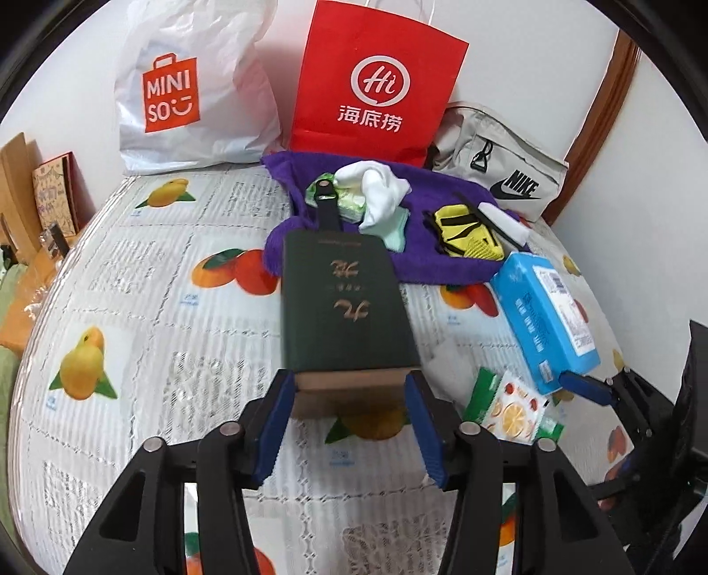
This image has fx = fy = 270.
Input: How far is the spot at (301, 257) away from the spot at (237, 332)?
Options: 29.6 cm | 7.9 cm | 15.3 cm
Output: 7.9 cm
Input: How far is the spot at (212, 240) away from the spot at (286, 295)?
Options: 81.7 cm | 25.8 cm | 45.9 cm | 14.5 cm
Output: 14.5 cm
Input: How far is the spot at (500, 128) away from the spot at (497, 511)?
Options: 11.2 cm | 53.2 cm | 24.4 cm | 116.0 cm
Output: 53.2 cm
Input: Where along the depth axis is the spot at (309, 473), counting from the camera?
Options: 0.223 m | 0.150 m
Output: 0.150 m
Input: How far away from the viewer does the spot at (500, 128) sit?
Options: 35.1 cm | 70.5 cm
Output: 35.1 cm
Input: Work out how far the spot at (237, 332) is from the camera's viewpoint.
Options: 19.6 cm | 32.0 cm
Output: 19.6 cm
